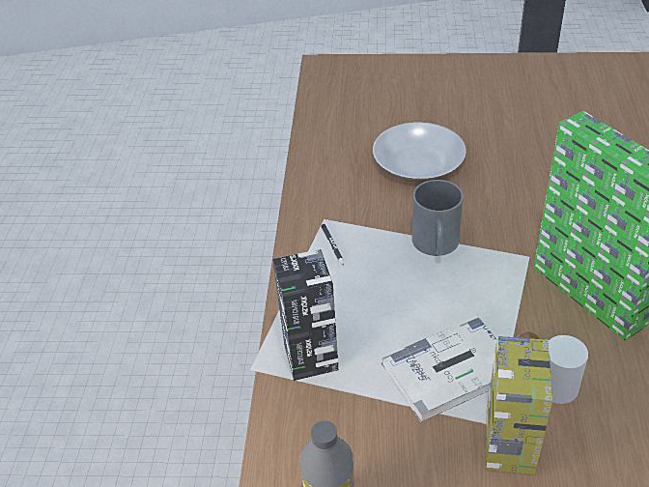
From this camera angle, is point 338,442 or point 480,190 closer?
point 338,442

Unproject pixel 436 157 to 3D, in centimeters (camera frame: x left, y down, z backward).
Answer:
(-21.9, -16.8, -157.7)

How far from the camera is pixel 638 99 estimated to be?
1697mm

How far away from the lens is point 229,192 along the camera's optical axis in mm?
2832

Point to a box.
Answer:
(518, 404)

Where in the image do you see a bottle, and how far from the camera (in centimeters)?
(326,459), 93.4 centimeters

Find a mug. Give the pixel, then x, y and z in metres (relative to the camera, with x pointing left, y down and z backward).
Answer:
(437, 224), at (-0.184, -0.031, -1.315)

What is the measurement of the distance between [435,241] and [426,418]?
0.34 metres

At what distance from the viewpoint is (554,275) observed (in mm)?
1309

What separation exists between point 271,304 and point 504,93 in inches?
30.00

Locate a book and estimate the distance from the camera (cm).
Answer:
[443,368], 118.2 cm

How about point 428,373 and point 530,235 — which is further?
point 530,235

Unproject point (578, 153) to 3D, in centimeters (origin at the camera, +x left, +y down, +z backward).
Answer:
(-36.3, -12.9, -114.1)

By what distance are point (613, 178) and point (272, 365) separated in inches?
22.29

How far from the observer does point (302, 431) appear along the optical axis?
1143 mm

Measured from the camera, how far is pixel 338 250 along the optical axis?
139.3 cm

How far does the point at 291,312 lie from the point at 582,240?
46.2 centimetres

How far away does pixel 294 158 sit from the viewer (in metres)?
1.60

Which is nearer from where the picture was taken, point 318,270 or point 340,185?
point 318,270

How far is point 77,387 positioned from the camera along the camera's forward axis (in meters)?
2.25

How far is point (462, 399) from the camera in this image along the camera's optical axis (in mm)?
1155
